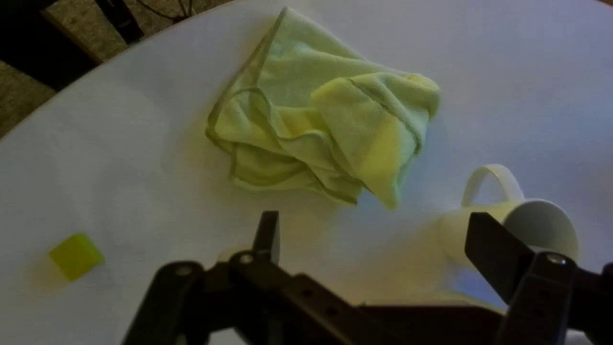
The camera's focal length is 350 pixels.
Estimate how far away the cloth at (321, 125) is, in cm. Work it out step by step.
Physical size: about 19.5 cm
Edge pixels: (232, 81), (407, 169)
Size in the image = sqrt((407 - 232)^2 + (169 - 81)^2) = 196 px
Distance from the camera = focal length * physical size / size in the image = 350 * 19.5 / 196 = 34.8 cm
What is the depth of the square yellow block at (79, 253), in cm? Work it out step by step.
Physical size: about 3.5 cm
Edge pixels: (60, 268), (92, 244)
Size in the image = sqrt((92 - 60)^2 + (268 - 244)^2) = 40 px
Distance from the camera = focal length * physical size / size in the image = 350 * 3.5 / 40 = 30.6 cm
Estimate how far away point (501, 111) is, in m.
0.413
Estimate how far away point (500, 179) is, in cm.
31.5
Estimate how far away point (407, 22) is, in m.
0.397
